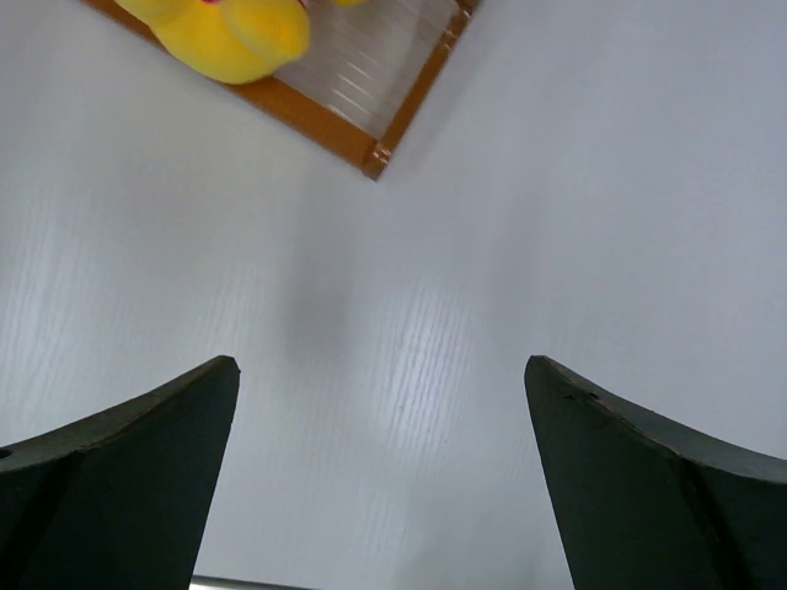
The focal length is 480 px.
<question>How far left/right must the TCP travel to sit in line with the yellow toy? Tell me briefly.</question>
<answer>Around 0.070 meters to the left.</answer>
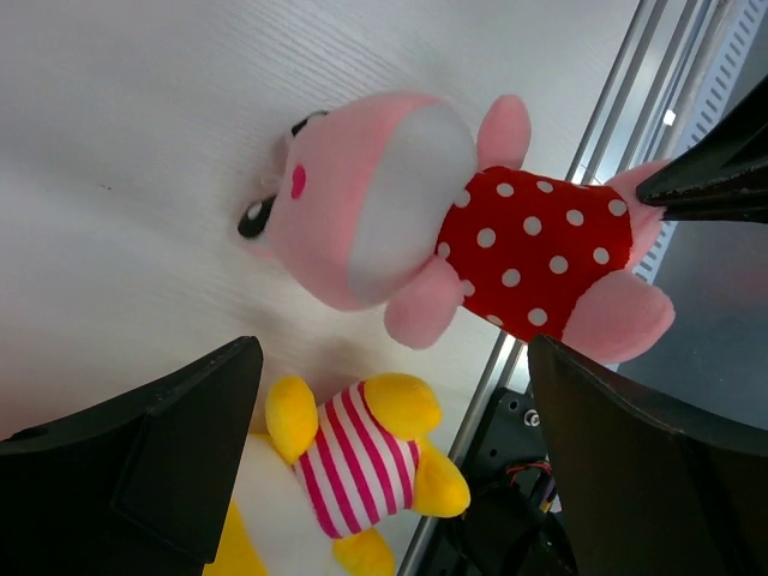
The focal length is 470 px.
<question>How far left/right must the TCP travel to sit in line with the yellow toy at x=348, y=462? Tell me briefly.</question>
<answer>Around 0.023 meters to the left.</answer>
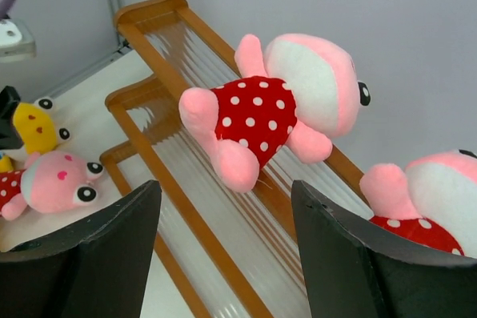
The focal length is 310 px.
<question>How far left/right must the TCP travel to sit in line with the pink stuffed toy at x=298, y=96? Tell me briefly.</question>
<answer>Around 0.061 meters to the right.</answer>
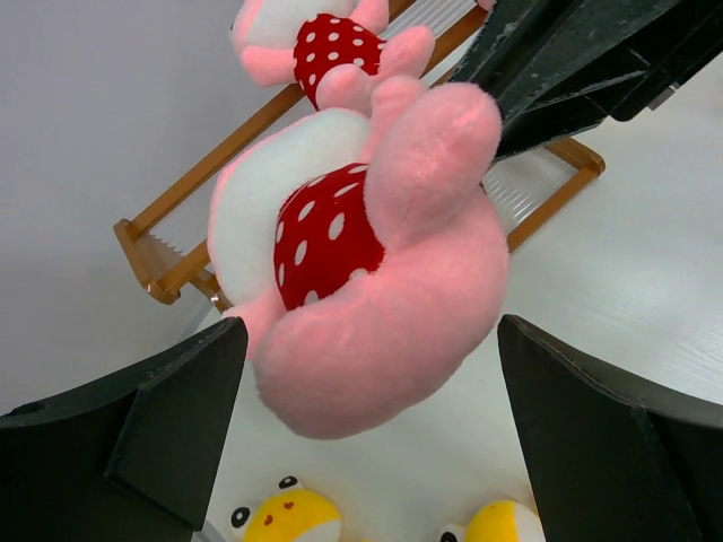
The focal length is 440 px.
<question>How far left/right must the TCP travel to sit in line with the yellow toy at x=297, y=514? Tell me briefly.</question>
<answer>Around 0.079 meters to the left.</answer>
